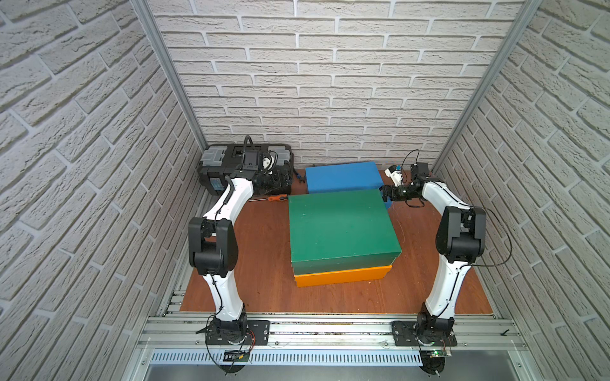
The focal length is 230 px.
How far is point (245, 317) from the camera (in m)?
0.684
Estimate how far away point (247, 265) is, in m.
0.908
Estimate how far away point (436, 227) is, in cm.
101.9
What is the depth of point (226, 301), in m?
0.594
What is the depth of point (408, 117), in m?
1.035
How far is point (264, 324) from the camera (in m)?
0.768
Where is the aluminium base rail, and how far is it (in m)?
(317, 331), 0.770 m
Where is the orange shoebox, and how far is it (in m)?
(362, 274), 0.782 m
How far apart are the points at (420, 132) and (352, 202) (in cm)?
56.6
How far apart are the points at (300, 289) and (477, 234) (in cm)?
59.0
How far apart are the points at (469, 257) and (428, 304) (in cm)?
19.8
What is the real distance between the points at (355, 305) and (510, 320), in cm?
53.1
